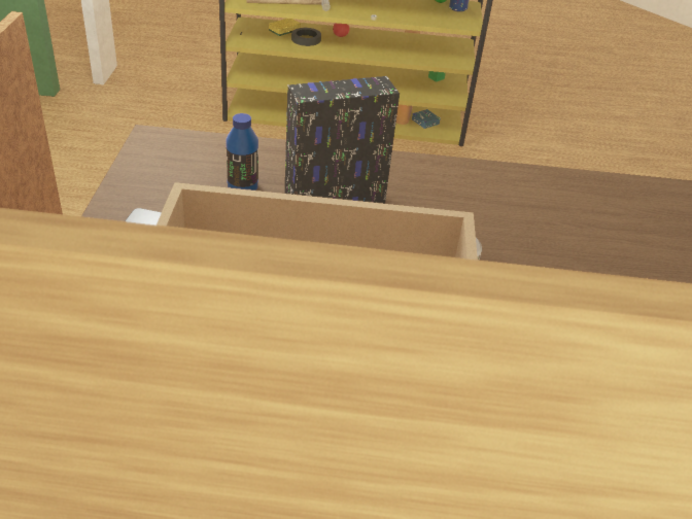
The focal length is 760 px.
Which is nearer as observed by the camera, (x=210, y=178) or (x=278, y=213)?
(x=278, y=213)

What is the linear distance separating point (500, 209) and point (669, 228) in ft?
0.923

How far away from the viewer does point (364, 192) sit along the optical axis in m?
1.265

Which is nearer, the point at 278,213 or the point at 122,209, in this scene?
the point at 278,213

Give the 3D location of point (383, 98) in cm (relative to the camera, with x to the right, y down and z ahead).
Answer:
(5.7, -24.4, 116.1)

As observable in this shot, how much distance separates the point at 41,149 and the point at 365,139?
69.3 centimetres

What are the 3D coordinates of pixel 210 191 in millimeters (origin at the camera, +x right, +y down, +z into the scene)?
(-180, -91, 1009)

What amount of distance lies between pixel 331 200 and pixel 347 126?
20.4 cm

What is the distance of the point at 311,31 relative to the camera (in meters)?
2.788

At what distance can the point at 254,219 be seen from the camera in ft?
3.386

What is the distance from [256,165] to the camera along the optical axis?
128.5cm

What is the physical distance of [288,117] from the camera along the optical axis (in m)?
1.184

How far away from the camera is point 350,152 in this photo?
1.206 m

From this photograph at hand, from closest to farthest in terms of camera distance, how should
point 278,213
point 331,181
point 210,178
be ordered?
point 278,213 → point 331,181 → point 210,178

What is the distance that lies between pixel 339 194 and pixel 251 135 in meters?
0.173

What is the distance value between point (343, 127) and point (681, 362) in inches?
37.03

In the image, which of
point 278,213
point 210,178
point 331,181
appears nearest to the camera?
point 278,213

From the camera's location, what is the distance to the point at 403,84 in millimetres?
2856

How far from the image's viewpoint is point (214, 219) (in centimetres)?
103.7

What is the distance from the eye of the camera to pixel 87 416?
318 millimetres

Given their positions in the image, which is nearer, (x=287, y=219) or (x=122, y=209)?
(x=287, y=219)

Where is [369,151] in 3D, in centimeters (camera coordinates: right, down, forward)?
(3.7, -17.1, 121.6)

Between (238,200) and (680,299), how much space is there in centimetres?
79.6
